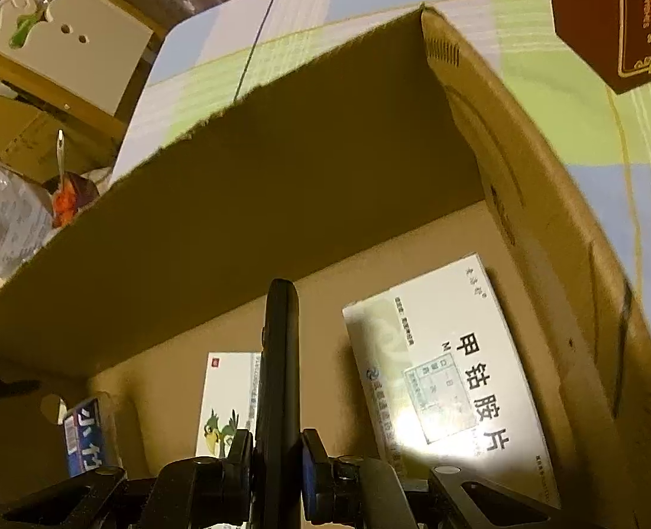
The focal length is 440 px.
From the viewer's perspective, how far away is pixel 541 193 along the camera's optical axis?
0.096m

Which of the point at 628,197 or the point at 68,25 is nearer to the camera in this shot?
the point at 628,197

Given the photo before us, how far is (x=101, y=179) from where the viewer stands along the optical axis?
96.0 centimetres

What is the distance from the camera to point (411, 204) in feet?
0.723

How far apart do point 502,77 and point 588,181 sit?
9.2 centimetres

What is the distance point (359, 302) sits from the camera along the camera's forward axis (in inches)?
8.40

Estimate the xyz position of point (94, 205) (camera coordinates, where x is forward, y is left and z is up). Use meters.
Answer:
(0.166, 0.095, 0.028)

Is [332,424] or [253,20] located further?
[253,20]

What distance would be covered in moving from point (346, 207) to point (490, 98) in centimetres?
11.1

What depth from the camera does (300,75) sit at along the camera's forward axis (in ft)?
0.460

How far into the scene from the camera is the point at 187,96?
397mm

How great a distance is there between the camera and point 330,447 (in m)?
0.215

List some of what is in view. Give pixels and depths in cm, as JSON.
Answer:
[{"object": "slim black remote", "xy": [278, 399], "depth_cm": 12.3}, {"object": "bigger white medicine box", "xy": [449, 381], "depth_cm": 18.1}]

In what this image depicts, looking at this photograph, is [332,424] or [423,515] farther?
[332,424]

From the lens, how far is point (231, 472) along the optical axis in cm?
8.9

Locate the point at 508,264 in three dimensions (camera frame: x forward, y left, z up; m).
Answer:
(0.212, -0.093, 0.003)

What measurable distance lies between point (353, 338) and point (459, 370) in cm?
5.3

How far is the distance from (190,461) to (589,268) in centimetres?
9.4
